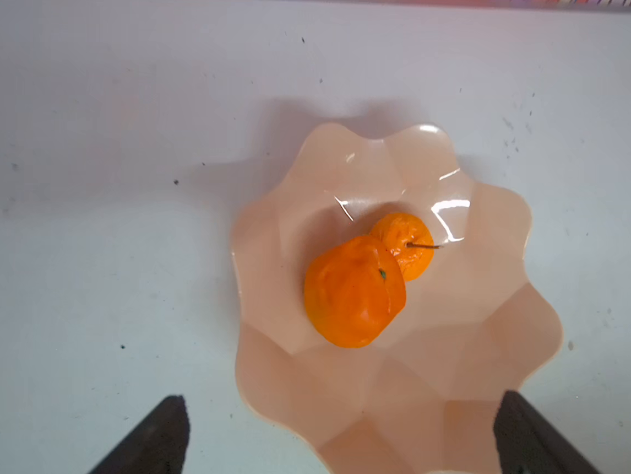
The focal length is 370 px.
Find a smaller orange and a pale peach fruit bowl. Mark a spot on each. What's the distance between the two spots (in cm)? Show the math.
Smaller orange: at (400, 229), depth ≈ 30.0 cm
Pale peach fruit bowl: at (393, 405), depth ≈ 28.1 cm
Difference across the image ≈ 12.4 cm
Depth difference = 30.0 − 28.1 = 1.9 cm
Distance = √(difference across the image² + depth difference²) = √(12.4² + 1.9²) = 12.5 cm
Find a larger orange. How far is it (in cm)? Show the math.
Position in the image: (352, 284)
Edges: (309, 319), (399, 269)
Size in the image = √((399 − 309)² + (319 − 269)²) = 103 px
Real size ≈ 7.2 cm
Distance = focal length × real size ÷ size in the image = 370 × 7.2 ÷ 103 = 25.9 cm
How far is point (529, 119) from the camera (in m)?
0.439
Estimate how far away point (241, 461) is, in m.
0.267
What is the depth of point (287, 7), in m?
0.402
